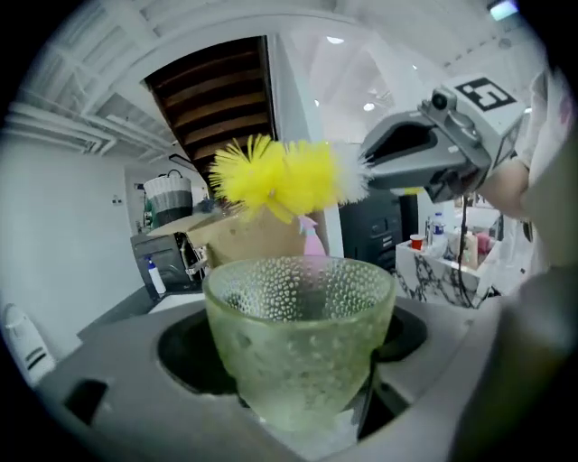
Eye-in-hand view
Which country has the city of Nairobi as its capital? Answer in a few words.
Kenya
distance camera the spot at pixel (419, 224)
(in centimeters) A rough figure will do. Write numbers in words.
Eighty-six centimetres.
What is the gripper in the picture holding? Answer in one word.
Brush
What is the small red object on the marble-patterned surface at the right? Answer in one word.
Cup
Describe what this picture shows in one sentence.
A gripper holds a bright yellow bristled brush above a pale green textured glass container in a white-walled room.
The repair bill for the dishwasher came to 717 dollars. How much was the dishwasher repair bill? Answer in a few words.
717 dollars
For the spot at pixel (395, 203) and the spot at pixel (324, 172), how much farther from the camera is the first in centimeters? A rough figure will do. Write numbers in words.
Ninety-four centimetres.
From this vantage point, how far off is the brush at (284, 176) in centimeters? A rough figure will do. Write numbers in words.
Nine centimetres.
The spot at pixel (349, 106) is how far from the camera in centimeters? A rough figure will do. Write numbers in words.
Two hundred eight centimetres.
